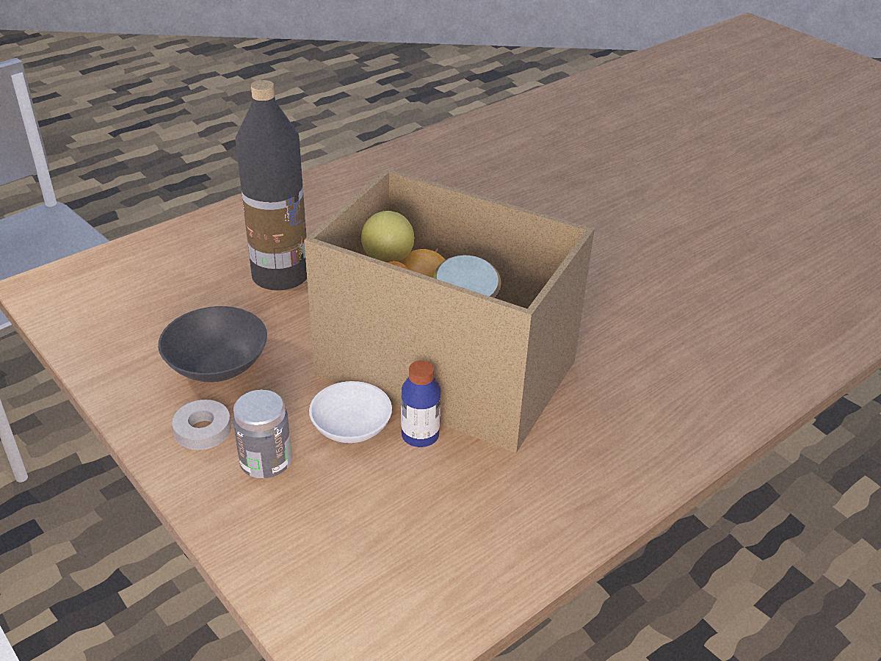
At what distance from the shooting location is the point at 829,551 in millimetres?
2280

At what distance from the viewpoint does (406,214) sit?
133.0cm

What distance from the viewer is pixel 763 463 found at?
2496 mm

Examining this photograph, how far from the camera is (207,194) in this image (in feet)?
11.293

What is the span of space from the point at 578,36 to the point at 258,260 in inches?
135.81

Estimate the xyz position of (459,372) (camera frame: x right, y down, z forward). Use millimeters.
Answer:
(24, 51, 1173)

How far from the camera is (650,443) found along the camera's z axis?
4.021 feet

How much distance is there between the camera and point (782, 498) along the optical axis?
7.888ft

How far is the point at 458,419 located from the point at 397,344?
0.124m

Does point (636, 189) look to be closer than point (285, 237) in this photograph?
No

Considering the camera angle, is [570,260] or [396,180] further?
[396,180]

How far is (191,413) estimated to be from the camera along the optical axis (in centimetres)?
121.9

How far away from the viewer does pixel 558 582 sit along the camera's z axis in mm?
1057

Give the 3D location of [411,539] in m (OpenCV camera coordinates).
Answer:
(-0.033, 0.238, 1.098)

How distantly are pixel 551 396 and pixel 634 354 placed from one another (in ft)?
0.513

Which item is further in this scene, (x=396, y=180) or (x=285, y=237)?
(x=285, y=237)

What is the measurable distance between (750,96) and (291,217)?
1.121 meters

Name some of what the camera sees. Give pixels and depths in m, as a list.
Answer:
- jar (262, 434): 1.113 m
